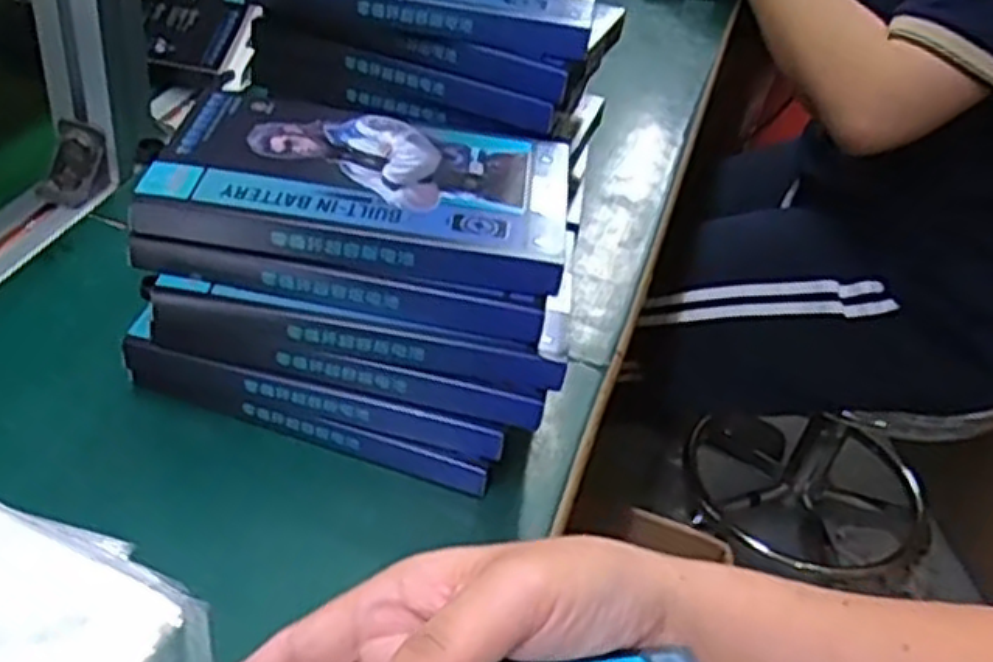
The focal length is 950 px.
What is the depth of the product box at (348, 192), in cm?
39.4
